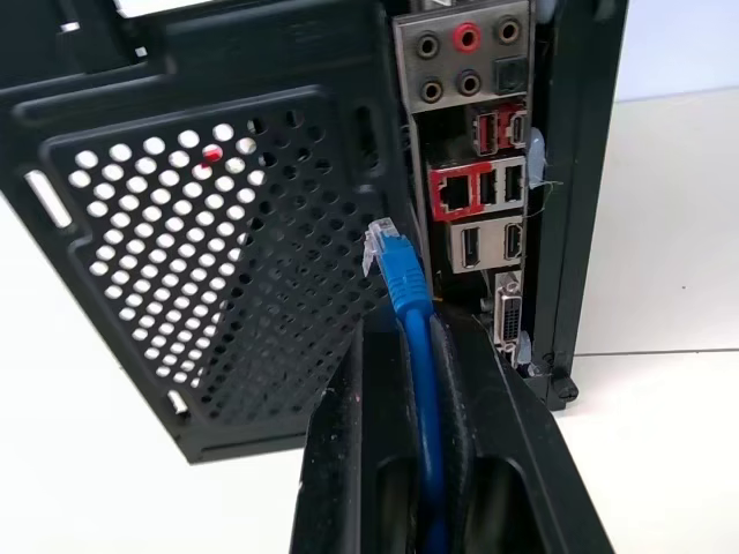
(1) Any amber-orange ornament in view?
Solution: No
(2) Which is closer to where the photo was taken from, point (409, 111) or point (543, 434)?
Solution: Point (543, 434)
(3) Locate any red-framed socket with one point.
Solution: (456, 191)
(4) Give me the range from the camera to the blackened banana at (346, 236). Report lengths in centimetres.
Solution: I can't answer that: there isn't a blackened banana in the photo.
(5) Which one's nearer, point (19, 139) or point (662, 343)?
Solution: Point (19, 139)
